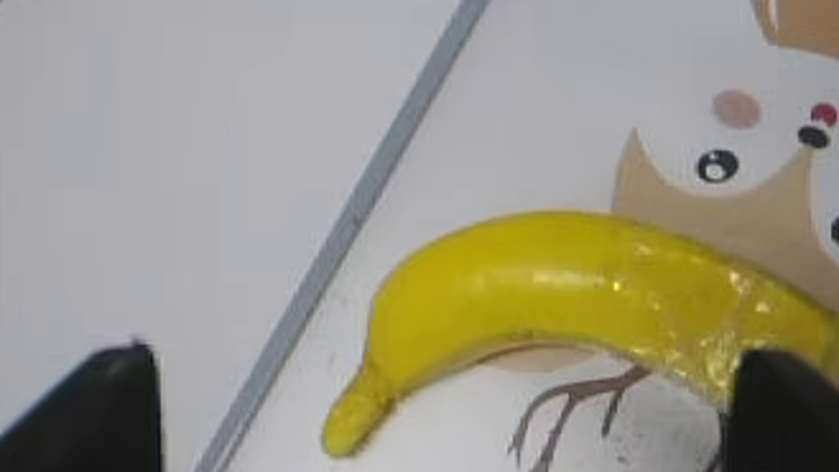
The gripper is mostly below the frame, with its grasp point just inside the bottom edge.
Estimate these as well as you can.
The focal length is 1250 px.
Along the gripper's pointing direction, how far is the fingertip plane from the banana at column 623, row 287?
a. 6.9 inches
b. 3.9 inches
a.
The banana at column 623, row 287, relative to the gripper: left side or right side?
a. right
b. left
a.
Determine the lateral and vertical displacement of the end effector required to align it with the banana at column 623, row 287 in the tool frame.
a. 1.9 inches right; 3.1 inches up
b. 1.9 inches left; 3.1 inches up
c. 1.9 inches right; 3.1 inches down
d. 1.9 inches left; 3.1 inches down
c.
